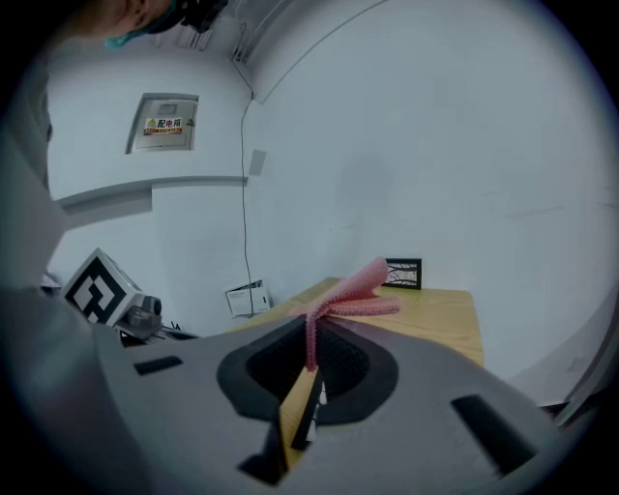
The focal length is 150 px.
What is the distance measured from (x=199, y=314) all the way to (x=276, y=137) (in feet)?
4.212

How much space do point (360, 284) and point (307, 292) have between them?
52.3 cm

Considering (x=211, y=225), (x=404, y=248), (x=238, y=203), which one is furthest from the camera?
(x=238, y=203)

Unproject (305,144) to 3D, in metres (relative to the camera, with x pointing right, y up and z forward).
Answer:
(-0.025, 0.512, 0.666)

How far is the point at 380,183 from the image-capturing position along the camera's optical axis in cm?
46.1

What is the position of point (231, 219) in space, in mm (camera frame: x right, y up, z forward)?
(-567, 174, 973)

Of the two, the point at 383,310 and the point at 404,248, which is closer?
the point at 383,310

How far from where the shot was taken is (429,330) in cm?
24.5

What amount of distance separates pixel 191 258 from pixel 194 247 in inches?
3.06

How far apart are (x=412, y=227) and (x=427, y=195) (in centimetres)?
11.0

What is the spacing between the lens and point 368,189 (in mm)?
497

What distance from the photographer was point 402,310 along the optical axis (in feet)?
1.130

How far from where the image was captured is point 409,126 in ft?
1.102

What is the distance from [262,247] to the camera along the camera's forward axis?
1.122m

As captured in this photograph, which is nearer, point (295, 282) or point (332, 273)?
point (332, 273)

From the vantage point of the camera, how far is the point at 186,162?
0.715 m

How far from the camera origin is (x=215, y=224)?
0.897 m

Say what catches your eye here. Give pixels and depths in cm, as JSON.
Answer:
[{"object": "cloth", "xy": [357, 293], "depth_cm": 11.1}]
